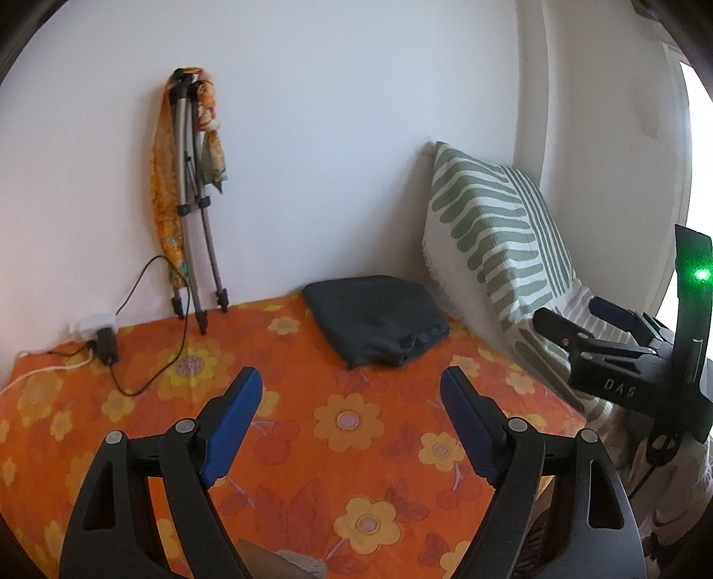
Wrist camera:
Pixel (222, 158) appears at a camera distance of 345 mm.
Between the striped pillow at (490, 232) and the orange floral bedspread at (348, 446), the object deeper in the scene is the striped pillow.
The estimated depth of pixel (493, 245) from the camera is 511 mm.
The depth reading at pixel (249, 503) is 205 mm.
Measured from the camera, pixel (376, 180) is 574 mm away.
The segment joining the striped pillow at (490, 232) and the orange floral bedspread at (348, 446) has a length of 486 mm.
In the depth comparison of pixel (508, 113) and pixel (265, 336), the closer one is pixel (265, 336).
